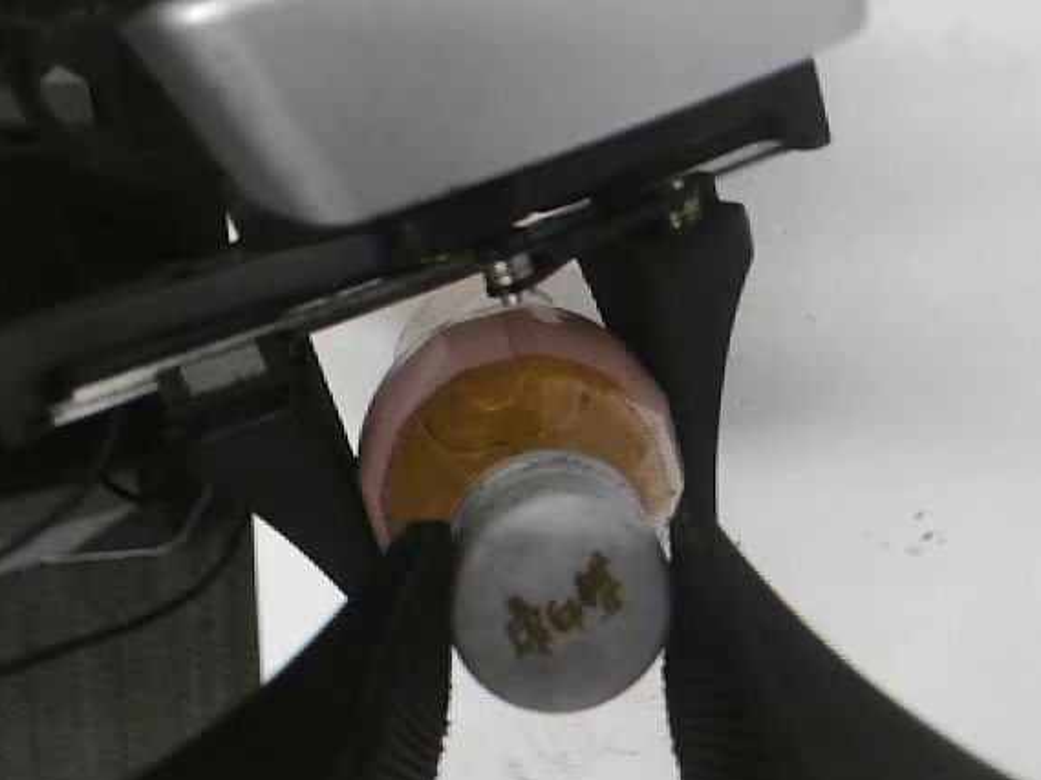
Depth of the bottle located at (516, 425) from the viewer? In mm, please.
Maybe 144 mm.
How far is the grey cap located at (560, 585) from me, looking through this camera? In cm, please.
Maybe 10.6 cm.
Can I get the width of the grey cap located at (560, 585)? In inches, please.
It measures about 1.0 in.
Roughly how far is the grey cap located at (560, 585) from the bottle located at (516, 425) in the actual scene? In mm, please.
My estimate is 42 mm.
